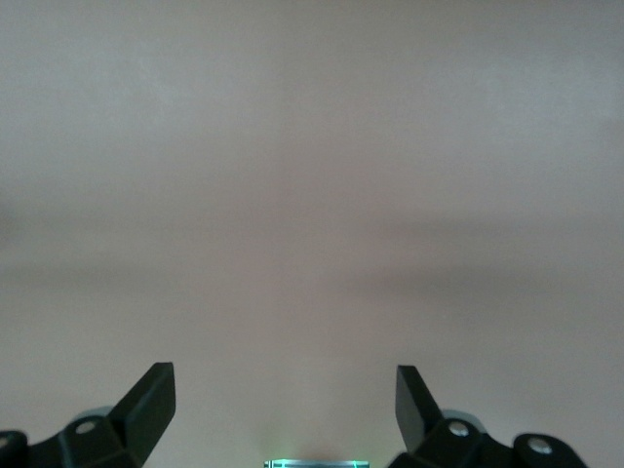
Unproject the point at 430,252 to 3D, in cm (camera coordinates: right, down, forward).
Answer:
(18.3, 2.6, 59.5)

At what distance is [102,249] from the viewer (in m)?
0.58

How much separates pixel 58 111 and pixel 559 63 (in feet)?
2.34

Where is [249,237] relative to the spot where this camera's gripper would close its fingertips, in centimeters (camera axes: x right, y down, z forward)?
(-9.0, -5.7, 41.8)

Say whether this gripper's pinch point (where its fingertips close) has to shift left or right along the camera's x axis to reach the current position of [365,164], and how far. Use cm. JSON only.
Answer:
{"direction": "right", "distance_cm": 8.6}

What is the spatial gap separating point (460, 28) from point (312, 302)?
45.5 cm

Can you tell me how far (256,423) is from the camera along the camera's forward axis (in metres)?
0.67

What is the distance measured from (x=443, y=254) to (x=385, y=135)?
0.21 m

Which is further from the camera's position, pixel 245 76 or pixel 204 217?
pixel 204 217

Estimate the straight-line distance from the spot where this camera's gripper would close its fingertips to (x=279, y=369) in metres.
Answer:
0.51

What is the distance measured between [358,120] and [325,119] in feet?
0.16

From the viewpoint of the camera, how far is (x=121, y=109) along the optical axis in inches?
20.92

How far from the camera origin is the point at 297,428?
0.67m

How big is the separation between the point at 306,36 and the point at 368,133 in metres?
0.16

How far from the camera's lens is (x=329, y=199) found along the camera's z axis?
1.869 feet

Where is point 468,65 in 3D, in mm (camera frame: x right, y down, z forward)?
(217, -240, 528)

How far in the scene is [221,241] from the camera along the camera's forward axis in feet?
1.91

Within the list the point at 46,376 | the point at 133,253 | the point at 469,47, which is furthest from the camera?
the point at 46,376

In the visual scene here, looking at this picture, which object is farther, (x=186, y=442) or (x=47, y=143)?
(x=186, y=442)

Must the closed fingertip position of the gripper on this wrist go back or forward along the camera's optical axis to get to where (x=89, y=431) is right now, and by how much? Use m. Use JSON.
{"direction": "back", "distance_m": 0.060}

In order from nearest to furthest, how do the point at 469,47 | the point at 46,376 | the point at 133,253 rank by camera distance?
the point at 469,47, the point at 133,253, the point at 46,376

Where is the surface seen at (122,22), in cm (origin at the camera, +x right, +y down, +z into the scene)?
(-25.9, -28.7, 50.4)

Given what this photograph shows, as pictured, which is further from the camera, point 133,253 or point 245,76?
point 133,253

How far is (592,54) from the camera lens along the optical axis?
528mm

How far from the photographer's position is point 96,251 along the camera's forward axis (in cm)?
58.2

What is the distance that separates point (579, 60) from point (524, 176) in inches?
6.83

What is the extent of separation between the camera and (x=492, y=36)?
20.46 inches
